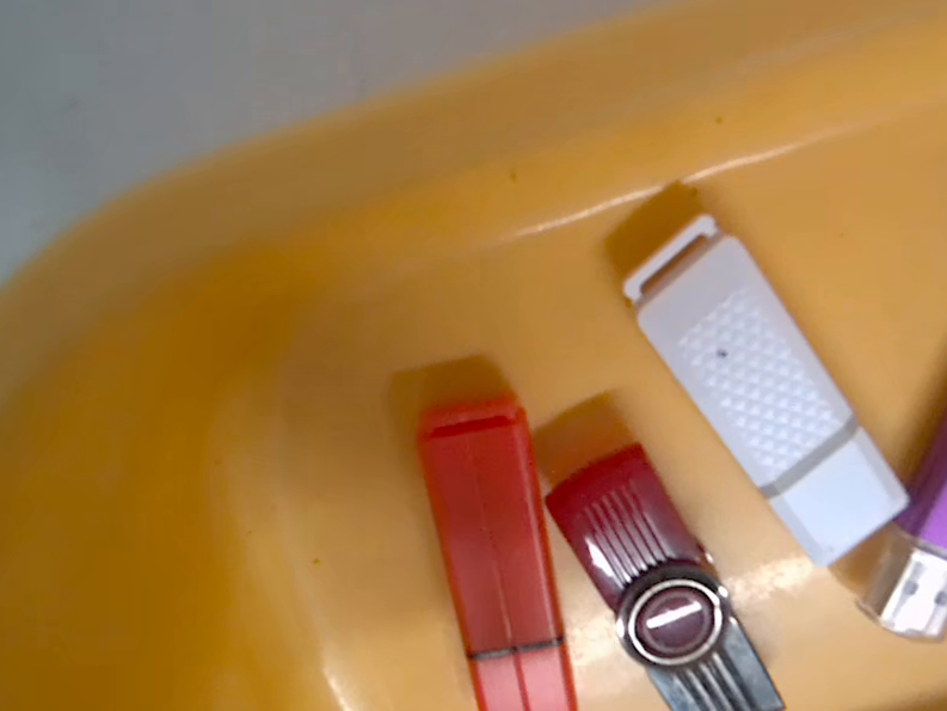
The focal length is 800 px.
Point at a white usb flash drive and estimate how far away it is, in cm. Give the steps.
Position in the image: (719, 328)
Opposite edges: (663, 245), (867, 537)
Apparent size = sqrt((867 - 663)**2 + (537 - 245)**2) = 356 px
True size ~ 5.5 cm
Distance from the camera = focal length * true size / apparent size = 800 * 5.5 / 356 = 12.4 cm
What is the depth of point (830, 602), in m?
0.142
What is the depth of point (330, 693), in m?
0.142
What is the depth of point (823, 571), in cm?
14.0
